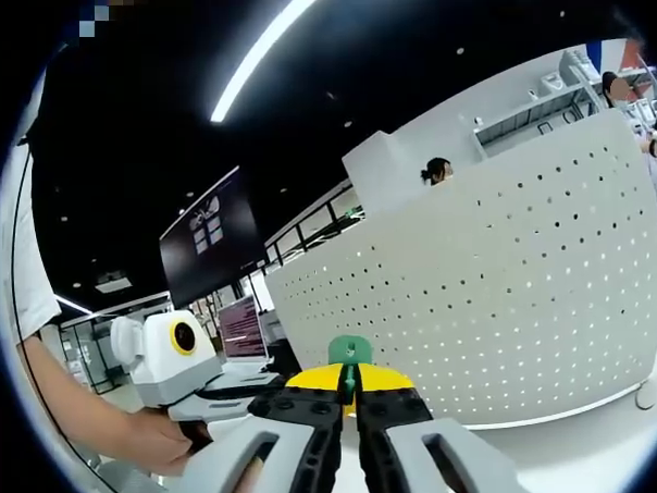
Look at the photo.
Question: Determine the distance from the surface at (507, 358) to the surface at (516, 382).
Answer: Around 4.5 cm

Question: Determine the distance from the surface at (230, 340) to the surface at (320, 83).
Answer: Around 236.1 cm

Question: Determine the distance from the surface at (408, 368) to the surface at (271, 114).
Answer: Around 260.5 cm

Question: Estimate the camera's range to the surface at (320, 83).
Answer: Around 194.2 cm

